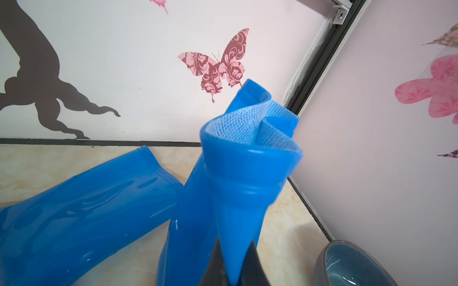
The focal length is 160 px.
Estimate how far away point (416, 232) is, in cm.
30.5
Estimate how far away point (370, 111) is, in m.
0.384
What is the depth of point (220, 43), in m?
0.384
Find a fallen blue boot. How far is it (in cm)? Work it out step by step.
Location: (86, 210)
Edges: (66, 180), (103, 260)
Size in the image = √((103 − 66)² + (260 − 180)²) = 88 px
True size ≈ 13.5 cm
Depth = focal length × true size ÷ size in the image = 160 × 13.5 ÷ 88 = 24.5 cm
